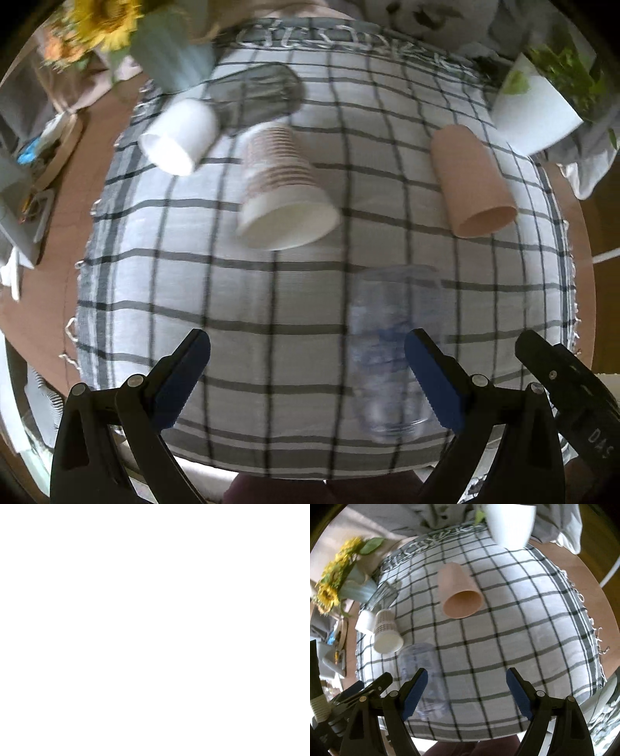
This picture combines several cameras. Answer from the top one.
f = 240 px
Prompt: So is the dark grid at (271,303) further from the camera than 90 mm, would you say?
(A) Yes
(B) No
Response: (A) Yes

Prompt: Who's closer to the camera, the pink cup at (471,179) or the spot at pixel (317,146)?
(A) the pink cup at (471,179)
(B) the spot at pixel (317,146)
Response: (A) the pink cup at (471,179)

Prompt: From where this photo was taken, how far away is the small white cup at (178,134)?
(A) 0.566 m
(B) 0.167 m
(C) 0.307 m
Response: (B) 0.167 m

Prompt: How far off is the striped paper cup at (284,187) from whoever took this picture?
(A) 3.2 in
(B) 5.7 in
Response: (B) 5.7 in

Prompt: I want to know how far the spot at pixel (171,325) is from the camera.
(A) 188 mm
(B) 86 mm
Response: (A) 188 mm

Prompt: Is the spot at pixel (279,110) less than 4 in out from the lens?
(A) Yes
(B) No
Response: (B) No

